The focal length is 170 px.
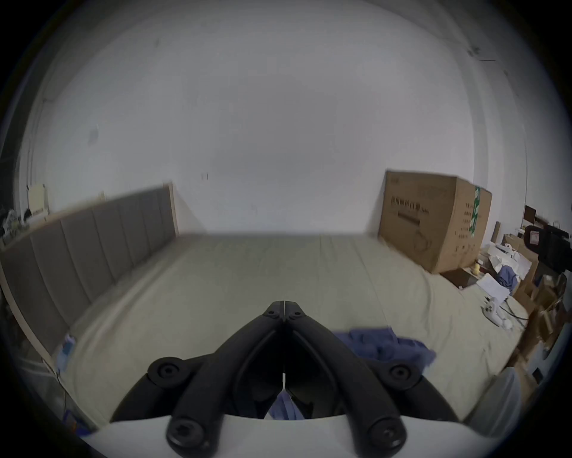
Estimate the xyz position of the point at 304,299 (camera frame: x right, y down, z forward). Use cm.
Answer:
(5.8, 22.7, 51.9)

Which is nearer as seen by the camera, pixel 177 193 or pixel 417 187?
pixel 417 187

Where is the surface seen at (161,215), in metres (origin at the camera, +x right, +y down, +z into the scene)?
(-0.767, -0.086, 0.859)

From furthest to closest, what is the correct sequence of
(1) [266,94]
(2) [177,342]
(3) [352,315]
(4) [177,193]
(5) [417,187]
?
(4) [177,193] > (1) [266,94] > (5) [417,187] > (3) [352,315] > (2) [177,342]

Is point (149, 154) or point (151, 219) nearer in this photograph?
point (151, 219)

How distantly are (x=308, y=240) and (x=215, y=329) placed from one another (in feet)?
2.45

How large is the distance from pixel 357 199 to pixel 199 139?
3.737ft

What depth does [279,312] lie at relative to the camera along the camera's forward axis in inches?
3.66

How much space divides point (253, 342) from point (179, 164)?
1.23 m

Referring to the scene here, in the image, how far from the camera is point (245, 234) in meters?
1.08

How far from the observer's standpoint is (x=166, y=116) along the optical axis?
816mm

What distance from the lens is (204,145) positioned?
923 millimetres

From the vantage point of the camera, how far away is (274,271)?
680 millimetres

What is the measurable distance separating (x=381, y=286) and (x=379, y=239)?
1.888ft

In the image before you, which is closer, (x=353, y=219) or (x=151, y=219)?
(x=151, y=219)

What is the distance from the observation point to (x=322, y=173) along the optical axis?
1036 mm

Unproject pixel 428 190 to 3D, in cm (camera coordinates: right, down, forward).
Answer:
(73.7, -20.0, 65.8)

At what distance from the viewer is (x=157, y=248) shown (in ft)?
2.66

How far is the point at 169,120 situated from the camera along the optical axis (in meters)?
0.83

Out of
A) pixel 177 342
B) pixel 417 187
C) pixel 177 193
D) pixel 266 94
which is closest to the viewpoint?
pixel 177 342

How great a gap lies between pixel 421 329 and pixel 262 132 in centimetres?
120.8

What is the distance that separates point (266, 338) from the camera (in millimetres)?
71

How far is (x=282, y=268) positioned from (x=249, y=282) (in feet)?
0.53
